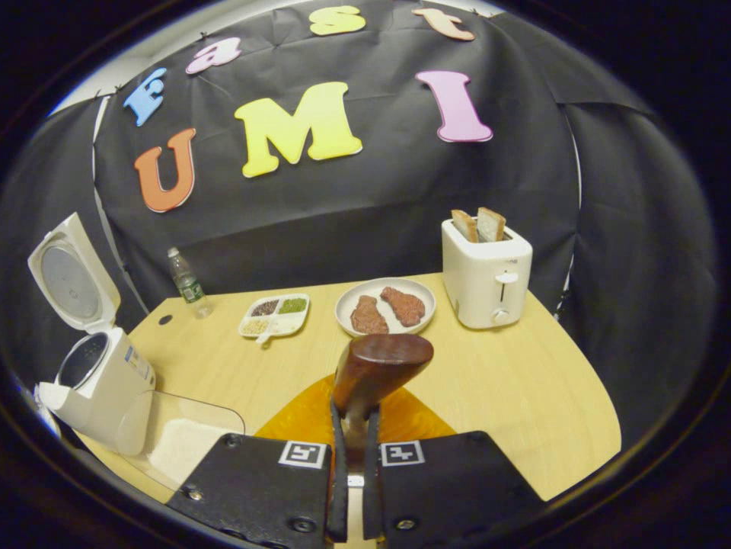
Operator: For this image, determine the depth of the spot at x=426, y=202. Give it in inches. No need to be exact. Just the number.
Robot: 25
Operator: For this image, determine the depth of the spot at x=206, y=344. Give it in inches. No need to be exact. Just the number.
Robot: 18
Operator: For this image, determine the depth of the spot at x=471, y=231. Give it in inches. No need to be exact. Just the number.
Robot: 15
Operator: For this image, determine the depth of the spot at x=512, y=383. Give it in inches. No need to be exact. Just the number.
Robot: 11
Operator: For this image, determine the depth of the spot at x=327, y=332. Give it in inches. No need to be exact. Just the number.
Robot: 18
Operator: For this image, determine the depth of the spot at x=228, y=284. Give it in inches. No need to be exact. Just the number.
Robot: 29
